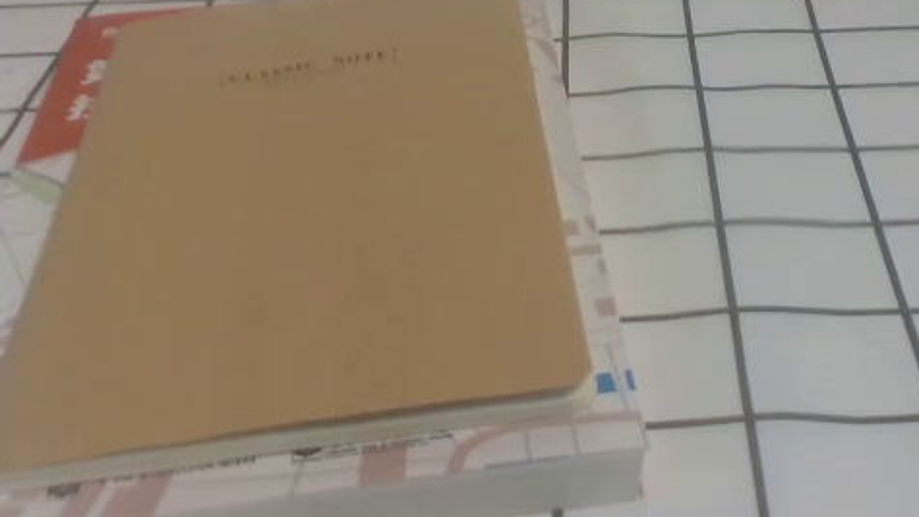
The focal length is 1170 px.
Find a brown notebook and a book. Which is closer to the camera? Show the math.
Brown notebook: at (306, 229), depth ≈ 32.1 cm
Book: at (471, 471), depth ≈ 26.5 cm
Compare the depths: 26.5 < 32.1
Closer to the camera: book
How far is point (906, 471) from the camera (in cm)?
28.2
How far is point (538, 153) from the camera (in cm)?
34.2
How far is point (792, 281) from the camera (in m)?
0.336
